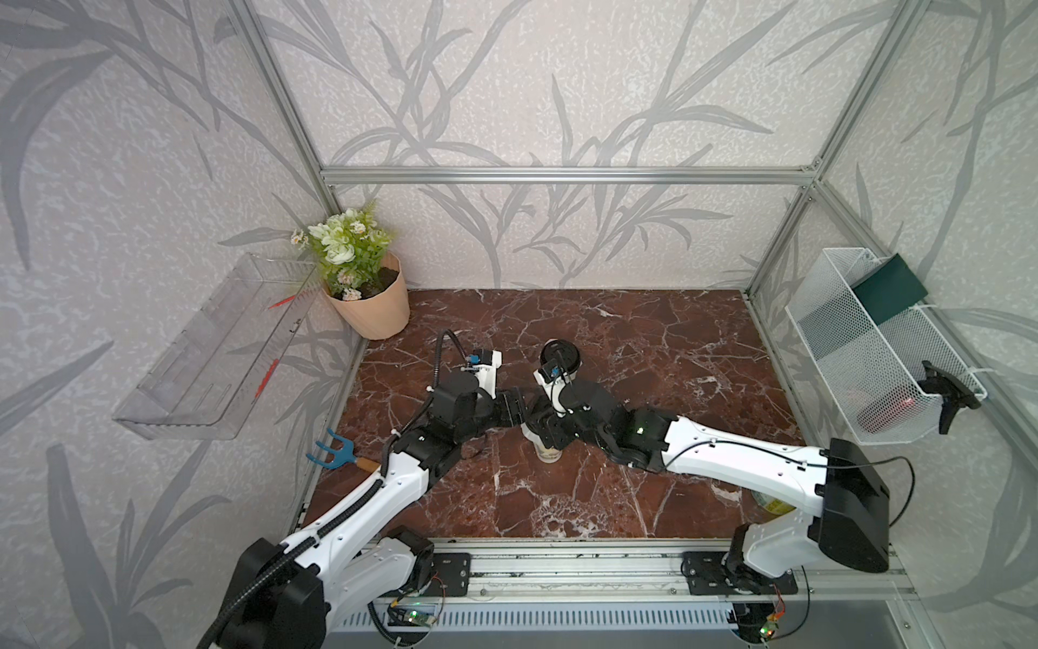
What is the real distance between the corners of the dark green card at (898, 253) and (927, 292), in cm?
9.2
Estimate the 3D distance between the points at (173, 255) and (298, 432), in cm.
46.5
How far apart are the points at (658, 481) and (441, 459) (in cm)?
51.3
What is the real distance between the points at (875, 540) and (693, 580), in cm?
39.8
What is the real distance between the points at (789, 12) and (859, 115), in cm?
26.8
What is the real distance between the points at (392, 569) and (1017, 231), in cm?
104.1
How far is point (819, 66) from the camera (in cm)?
80.5
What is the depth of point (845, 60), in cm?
79.4
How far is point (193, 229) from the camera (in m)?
0.647
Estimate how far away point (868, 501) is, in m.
0.454
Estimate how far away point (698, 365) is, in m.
1.063
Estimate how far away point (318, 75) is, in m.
0.811
